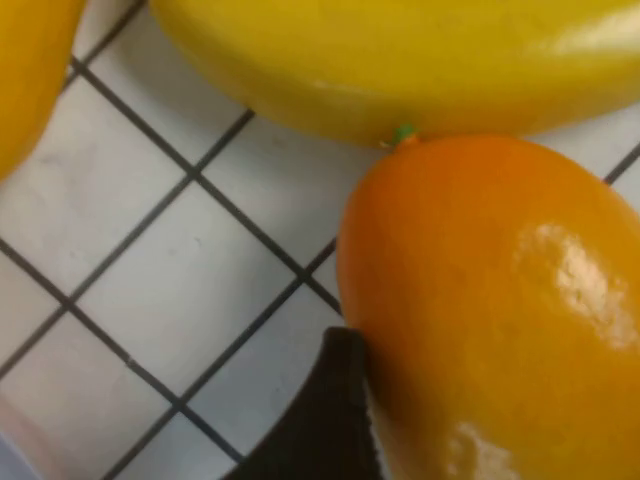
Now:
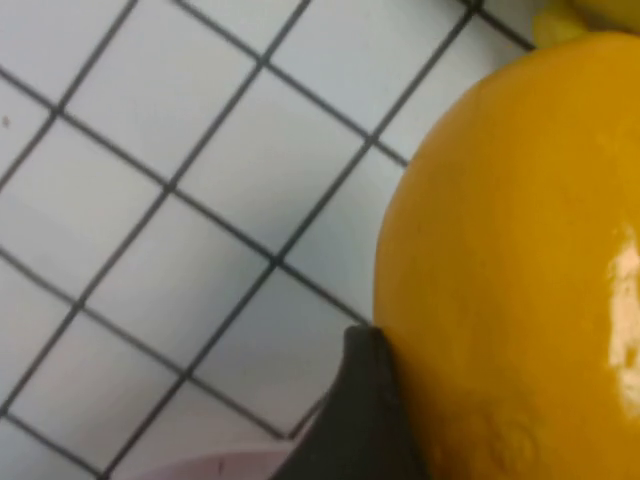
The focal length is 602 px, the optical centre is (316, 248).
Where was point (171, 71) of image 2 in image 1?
out of view
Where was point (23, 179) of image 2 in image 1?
out of view
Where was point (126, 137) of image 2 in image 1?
out of view
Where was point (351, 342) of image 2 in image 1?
on the gripper
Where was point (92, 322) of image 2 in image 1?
out of view
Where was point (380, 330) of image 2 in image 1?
on the gripper
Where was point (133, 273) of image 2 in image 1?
out of view
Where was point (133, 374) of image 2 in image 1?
out of view
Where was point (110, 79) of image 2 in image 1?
out of view
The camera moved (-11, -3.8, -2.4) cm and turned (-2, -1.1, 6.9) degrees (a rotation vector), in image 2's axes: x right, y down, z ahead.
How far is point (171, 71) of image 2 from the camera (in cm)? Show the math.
Match in image 1: out of view, so can't triangulate
Estimated depth ≈ 18.6 cm
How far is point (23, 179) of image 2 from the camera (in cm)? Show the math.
Match in image 1: out of view, so can't triangulate
Estimated depth ≈ 19.7 cm
